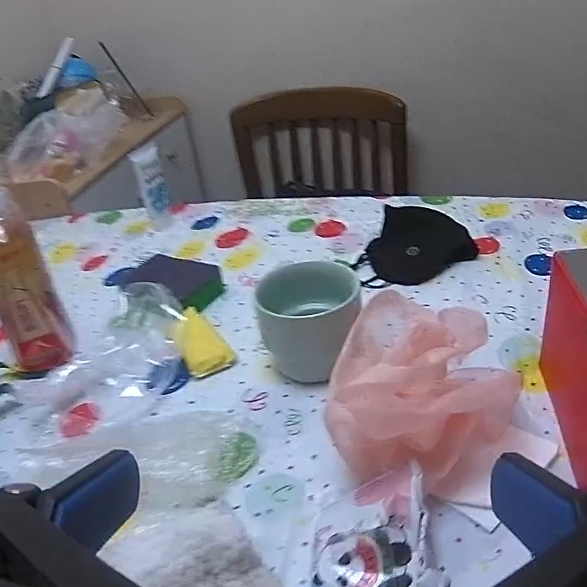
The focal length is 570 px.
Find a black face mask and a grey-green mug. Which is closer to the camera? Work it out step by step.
Black face mask: pixel (416, 244), depth ≈ 60.0 cm
Grey-green mug: pixel (311, 323), depth ≈ 42.1 cm
Depths: 42.1 < 60.0
Closer to the camera: grey-green mug
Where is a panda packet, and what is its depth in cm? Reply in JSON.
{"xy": [370, 563], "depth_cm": 29.2}
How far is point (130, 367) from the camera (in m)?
0.50
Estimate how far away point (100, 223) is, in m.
0.82
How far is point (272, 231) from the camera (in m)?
0.71
